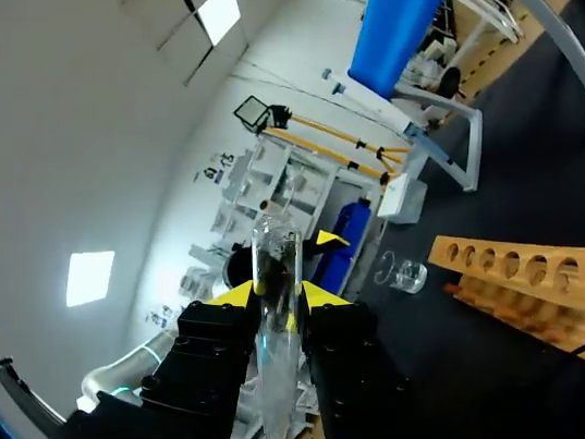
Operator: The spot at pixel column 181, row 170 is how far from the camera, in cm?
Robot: 245.0 cm
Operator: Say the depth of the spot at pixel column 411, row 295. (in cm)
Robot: 38.6 cm
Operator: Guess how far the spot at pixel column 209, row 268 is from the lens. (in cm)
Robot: 234.4 cm
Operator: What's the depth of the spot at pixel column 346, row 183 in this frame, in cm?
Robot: 231.4 cm
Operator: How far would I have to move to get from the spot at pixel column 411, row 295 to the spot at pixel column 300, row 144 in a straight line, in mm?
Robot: 1589 mm
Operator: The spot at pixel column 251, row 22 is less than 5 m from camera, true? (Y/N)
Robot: Y
